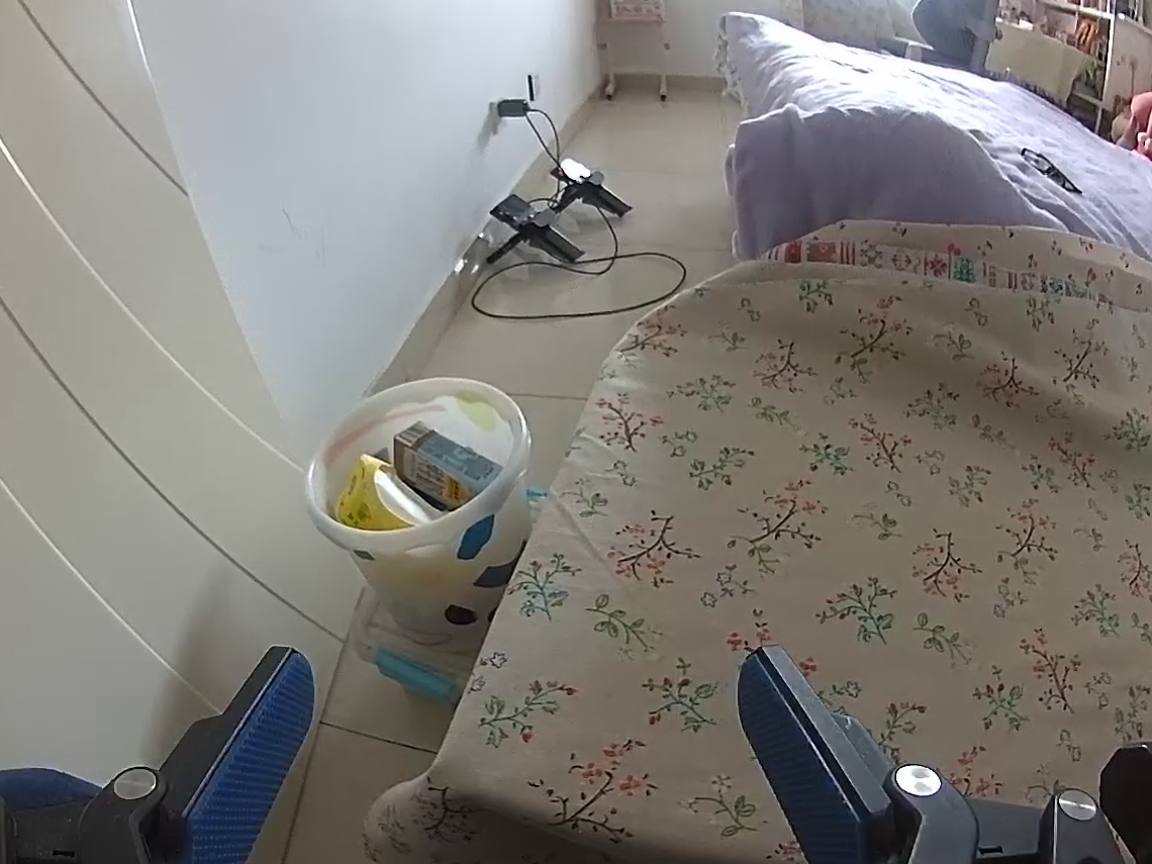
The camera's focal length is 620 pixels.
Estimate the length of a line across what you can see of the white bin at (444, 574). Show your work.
Real span ~ 23.1 cm
Opposite edges: (418, 381), (418, 631)
Span in the image = 631 - 381 = 250 px
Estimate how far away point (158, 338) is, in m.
0.407
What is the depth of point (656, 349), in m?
0.541
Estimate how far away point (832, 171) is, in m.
0.435
